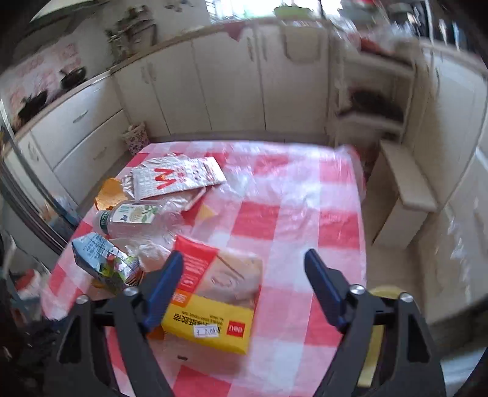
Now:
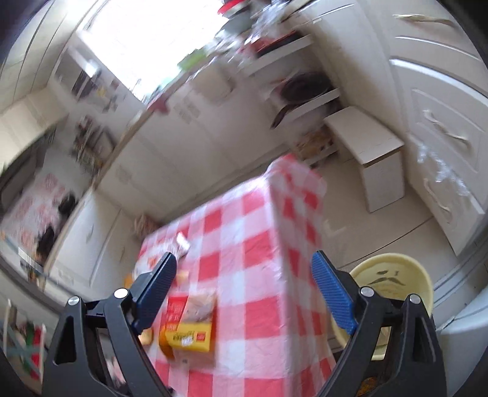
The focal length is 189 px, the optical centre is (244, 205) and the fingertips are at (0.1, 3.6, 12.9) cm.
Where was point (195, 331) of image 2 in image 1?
[226, 318]
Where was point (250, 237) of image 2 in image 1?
[330, 210]
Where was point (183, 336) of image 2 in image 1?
[199, 320]
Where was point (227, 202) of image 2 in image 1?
[297, 155]
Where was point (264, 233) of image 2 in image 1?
[350, 214]
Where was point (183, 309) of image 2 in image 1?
[205, 273]
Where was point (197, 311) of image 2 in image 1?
[231, 283]
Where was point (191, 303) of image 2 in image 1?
[222, 267]
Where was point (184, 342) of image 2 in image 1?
[199, 332]
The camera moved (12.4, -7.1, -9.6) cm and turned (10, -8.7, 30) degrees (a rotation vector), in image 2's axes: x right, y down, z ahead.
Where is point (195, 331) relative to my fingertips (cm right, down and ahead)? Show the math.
Same point in image 1: (226, 318)
Lens distortion: too large to triangulate
Depth ≈ 22.1 cm
Right of the camera ≈ -7.0 cm
Down from the camera ≈ 18.1 cm
From the fingertips = (right, down, depth) - fingertips = (-7.0, 18.1, 22.1) - (0.1, 3.6, 12.9) = (-7.1, 14.5, 9.2) cm
Between the fingers? no
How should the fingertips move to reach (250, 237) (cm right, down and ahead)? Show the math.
Same point in image 1: (330, 210)
Lens distortion: small
Without the rotation = (330, 210) rotated by (-10, 8.7, -30) degrees = (365, 188)
Parallax in x = 365 - 250 = 115 px
Pixels from centre = 365 - 244 = 121 px
Depth = (focal length × move right - pixels from centre × move ahead) / parallax = (189 × 12.4 - 121 × (-9.6)) / 115 = (2343.6 - (-1161.6)) / 115 = 3505.2 / 115 = 30.5 cm
Right of the camera = (x - centre x) × depth / focal length = (250 - 244) × 30.5 / 189 = 1.0 cm
Down from the camera = (y - centre y) × depth / focal length = (237 - 205) × 30.5 / 189 = 5.2 cm
From the fingertips = (right, down, depth) - fingertips = (1.0, 5.2, 30.5) - (0.1, 3.6, 12.9) = (0.9, 1.6, 17.6) cm
Between the fingers? no
